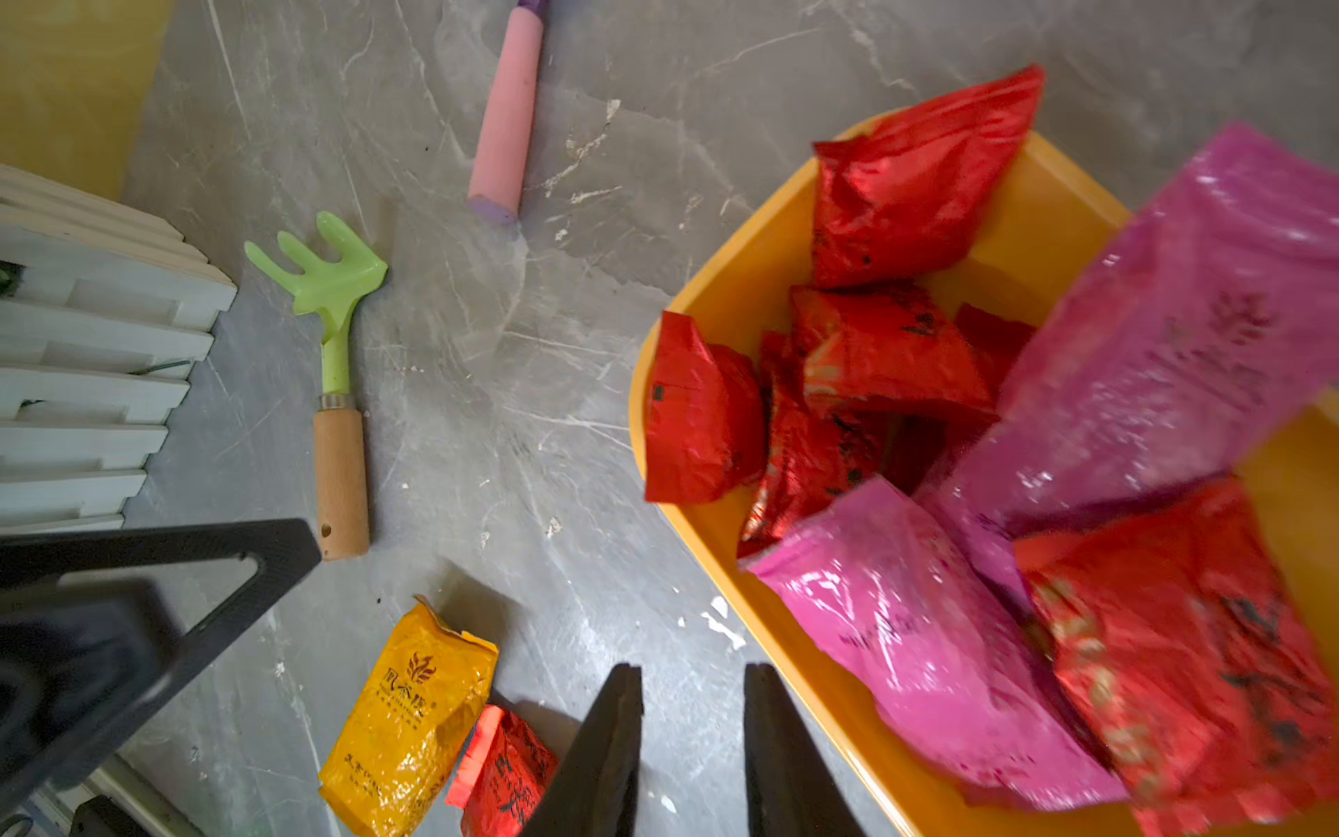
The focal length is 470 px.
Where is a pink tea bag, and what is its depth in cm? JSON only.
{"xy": [867, 570], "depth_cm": 13.6}
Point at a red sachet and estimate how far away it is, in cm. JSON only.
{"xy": [704, 399], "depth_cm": 14.7}
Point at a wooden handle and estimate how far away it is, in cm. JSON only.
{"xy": [341, 472], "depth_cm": 26.8}
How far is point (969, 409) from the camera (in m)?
0.140
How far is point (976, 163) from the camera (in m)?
0.129
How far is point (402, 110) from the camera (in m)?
0.291
